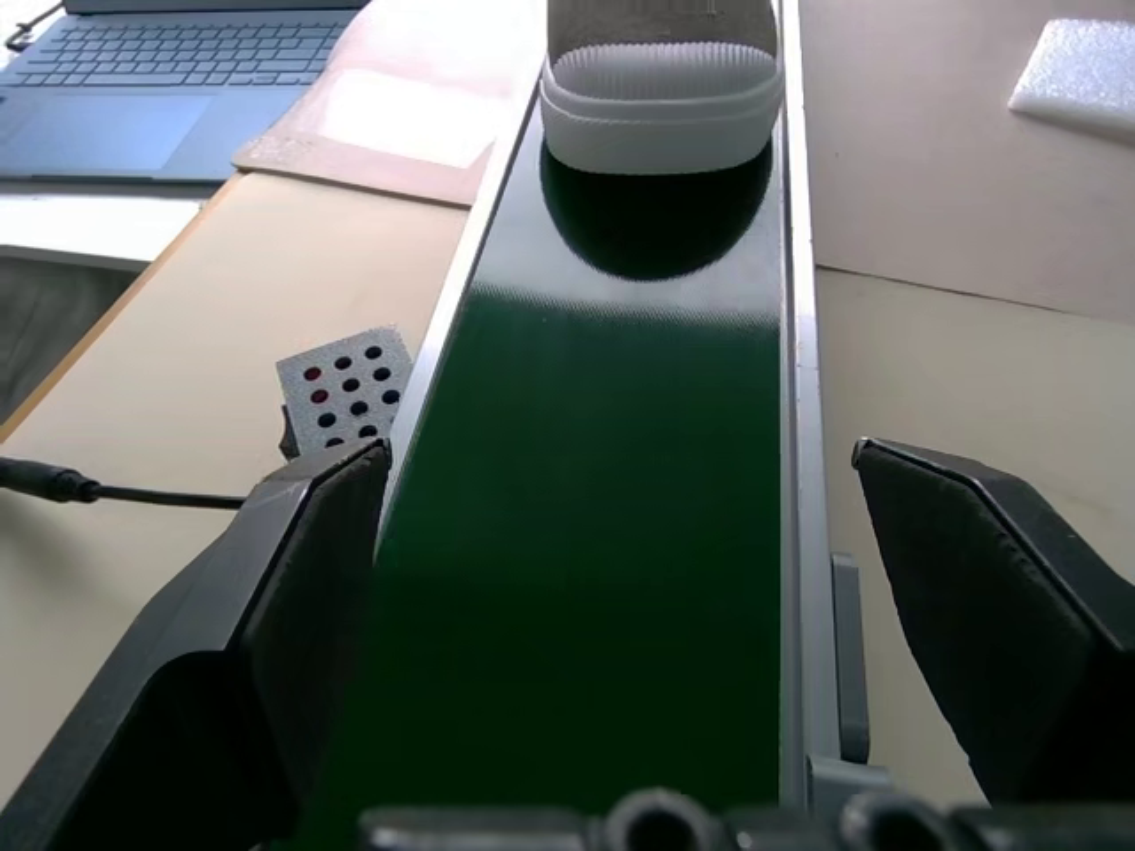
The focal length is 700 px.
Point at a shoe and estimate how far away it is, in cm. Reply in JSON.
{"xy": [671, 89], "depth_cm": 19.2}
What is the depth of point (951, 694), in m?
0.078
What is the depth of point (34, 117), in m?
0.386
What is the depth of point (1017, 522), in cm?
7.1
